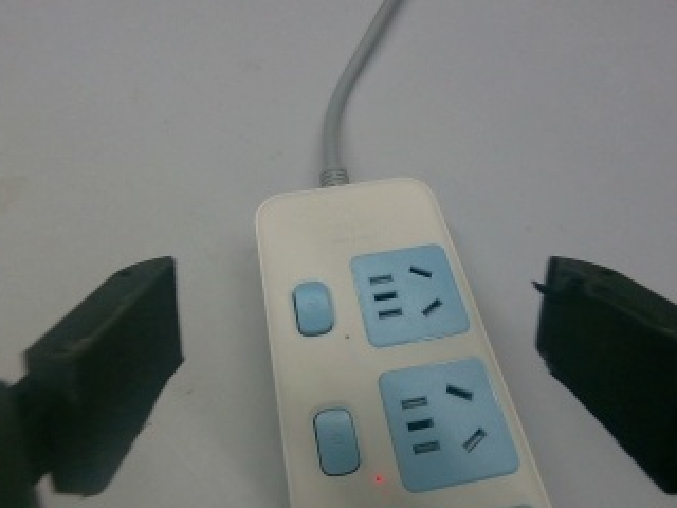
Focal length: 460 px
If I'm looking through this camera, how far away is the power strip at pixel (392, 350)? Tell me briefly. Approximately 147 millimeters.
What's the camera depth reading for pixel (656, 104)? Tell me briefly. Estimated at 256 millimeters.
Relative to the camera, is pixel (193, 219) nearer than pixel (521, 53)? yes
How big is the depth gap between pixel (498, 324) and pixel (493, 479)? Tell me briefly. 57 millimeters, approximately.
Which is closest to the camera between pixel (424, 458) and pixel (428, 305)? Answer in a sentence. The closer one is pixel (424, 458).
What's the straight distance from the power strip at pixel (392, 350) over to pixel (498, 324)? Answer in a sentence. It comes to 60 millimeters.
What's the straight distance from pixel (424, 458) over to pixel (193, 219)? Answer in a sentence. They're about 139 millimeters apart.
